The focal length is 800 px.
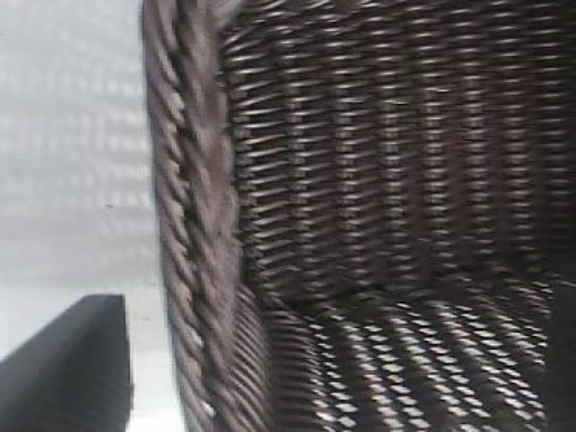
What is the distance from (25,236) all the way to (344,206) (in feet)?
0.386

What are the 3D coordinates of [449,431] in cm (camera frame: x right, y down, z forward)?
(5.2, 6.9, 25.8)

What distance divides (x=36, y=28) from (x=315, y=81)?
0.326ft

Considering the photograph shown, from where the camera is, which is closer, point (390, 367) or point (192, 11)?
point (192, 11)

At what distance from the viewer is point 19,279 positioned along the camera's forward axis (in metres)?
0.299

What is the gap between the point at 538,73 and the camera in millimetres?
327

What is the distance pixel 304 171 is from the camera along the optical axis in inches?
12.11

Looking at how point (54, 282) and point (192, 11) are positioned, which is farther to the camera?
point (54, 282)

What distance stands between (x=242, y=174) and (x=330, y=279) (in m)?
0.057

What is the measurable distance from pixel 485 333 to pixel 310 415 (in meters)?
0.079

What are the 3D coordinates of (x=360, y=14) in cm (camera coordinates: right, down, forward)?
(2.7, -7.7, 29.9)

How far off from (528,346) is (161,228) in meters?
0.150

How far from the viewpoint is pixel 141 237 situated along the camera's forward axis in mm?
306

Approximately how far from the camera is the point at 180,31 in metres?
0.197

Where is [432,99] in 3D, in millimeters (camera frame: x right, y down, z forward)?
(58, -47, 316)

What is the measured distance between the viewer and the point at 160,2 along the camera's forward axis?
19.4 cm

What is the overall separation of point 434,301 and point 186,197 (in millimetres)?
142

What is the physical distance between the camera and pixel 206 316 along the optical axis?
0.219 m

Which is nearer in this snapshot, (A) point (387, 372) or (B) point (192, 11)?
(B) point (192, 11)

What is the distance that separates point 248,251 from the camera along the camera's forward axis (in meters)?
0.309

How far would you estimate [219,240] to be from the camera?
0.222m
